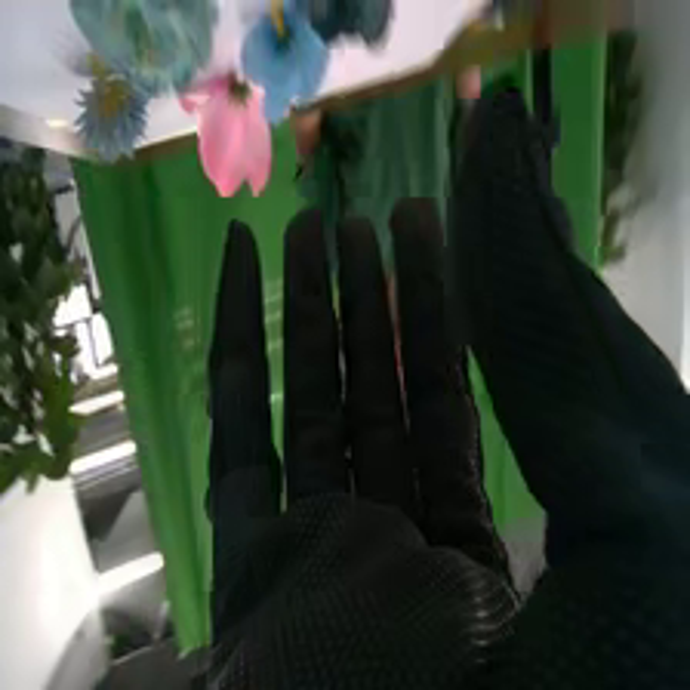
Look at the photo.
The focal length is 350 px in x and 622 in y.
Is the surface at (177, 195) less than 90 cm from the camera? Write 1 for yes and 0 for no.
0

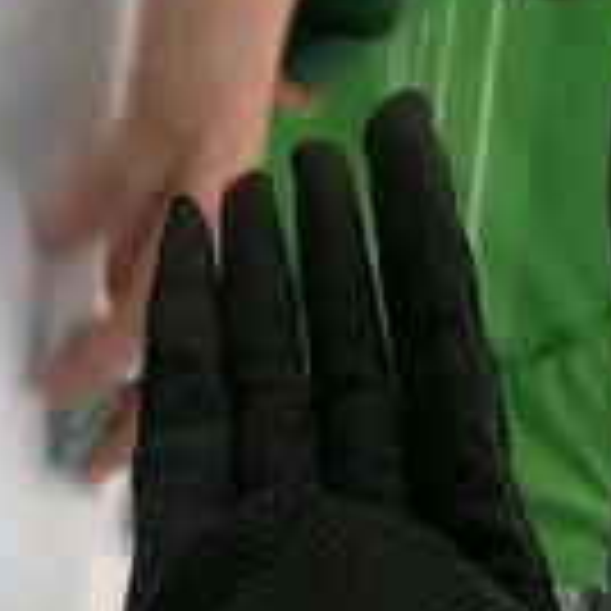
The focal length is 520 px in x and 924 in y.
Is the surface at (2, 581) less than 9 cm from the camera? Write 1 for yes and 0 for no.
0

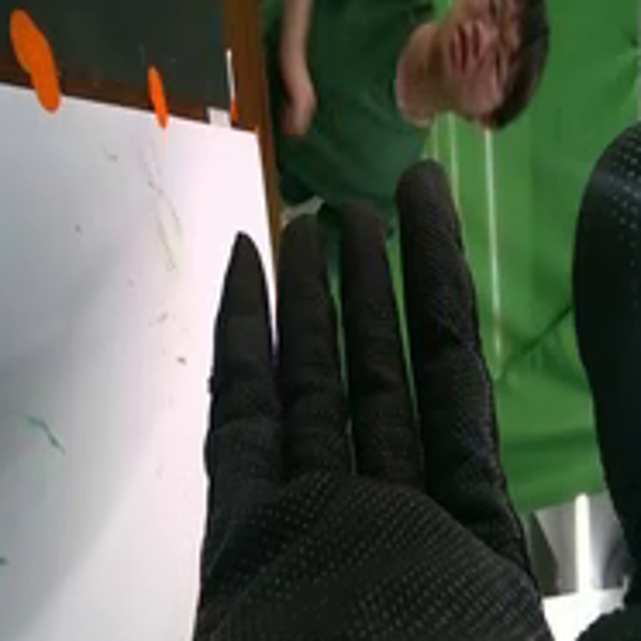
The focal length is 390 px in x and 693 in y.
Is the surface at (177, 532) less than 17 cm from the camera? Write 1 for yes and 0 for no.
0

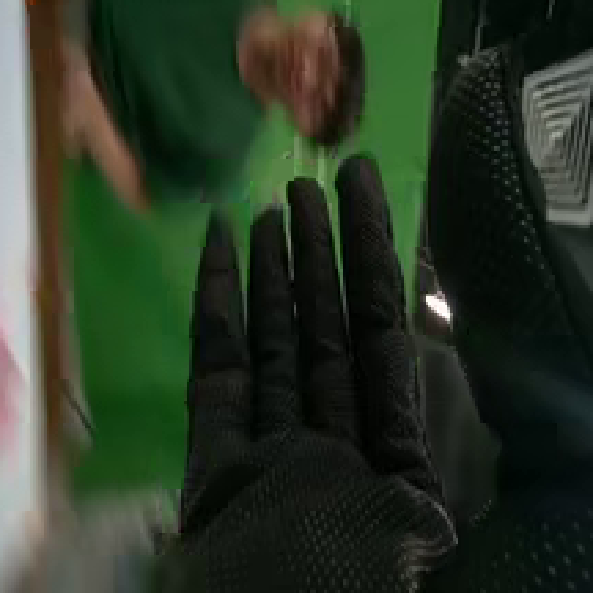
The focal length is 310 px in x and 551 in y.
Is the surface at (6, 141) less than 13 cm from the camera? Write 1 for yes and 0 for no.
0

